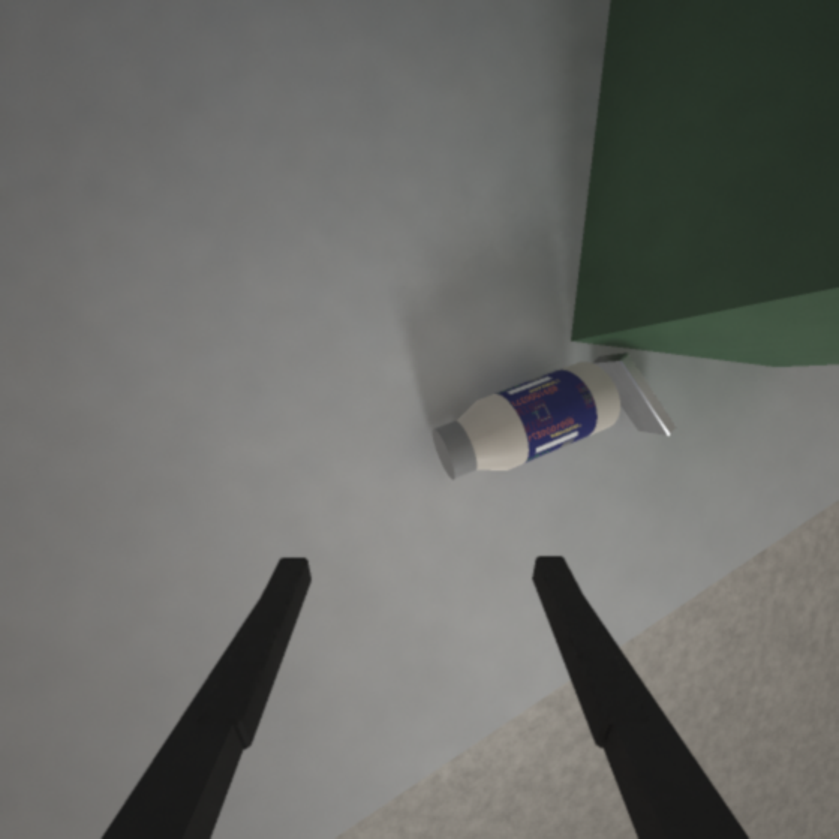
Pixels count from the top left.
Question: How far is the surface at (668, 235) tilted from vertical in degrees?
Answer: 0

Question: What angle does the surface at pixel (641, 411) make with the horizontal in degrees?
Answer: 89

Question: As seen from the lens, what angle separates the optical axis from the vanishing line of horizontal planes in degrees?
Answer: 76

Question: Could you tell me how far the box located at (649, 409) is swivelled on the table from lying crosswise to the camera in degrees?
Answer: 48

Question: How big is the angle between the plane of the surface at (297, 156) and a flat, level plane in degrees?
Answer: 0

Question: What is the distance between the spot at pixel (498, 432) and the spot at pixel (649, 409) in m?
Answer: 0.12

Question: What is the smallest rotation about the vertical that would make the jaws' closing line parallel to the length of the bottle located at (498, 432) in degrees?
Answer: 19

